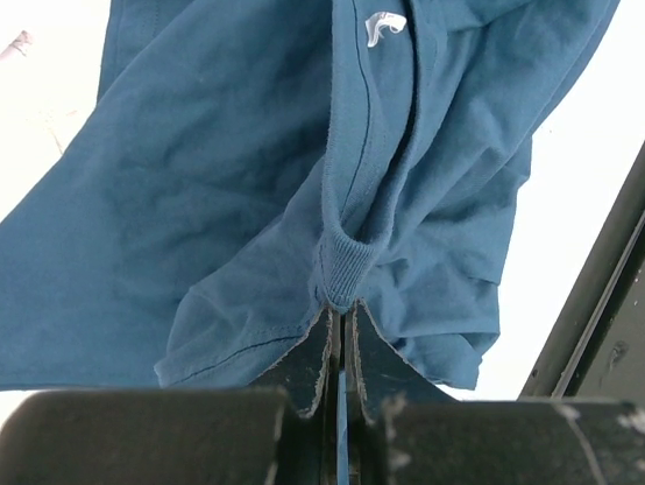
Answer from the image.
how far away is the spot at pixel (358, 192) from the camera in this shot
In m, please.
~0.159 meters.
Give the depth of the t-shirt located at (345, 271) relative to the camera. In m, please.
~0.130 meters.
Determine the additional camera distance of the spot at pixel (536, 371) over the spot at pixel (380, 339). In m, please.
~0.185 meters.
